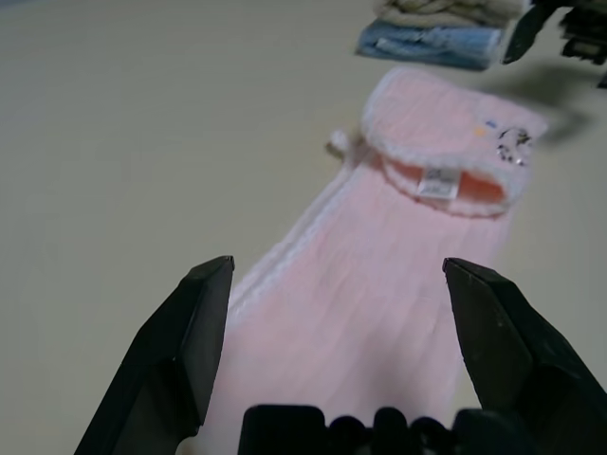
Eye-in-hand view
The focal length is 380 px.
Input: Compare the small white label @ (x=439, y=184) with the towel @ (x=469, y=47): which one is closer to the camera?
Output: the small white label
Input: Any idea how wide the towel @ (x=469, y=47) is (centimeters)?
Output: around 3.9cm
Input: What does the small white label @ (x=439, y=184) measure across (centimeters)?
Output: around 2.6cm
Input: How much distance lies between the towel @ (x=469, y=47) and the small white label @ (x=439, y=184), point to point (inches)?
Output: around 10.8in
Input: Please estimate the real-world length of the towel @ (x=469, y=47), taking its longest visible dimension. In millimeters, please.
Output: around 169mm
